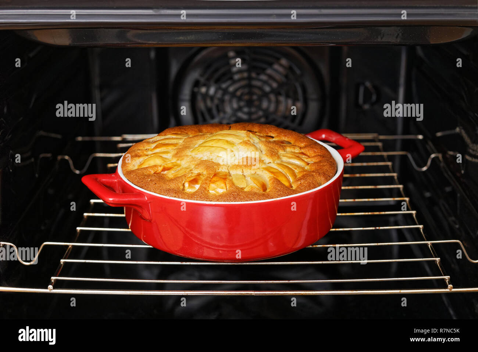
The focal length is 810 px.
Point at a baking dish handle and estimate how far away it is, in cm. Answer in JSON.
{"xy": [116, 196], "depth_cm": 86.0}
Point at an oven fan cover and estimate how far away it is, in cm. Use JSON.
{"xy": [250, 88], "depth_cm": 110.9}
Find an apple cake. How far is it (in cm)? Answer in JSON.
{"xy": [228, 162], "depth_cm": 91.1}
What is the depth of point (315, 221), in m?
0.887
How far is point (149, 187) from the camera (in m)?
0.873
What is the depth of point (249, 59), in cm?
109.7
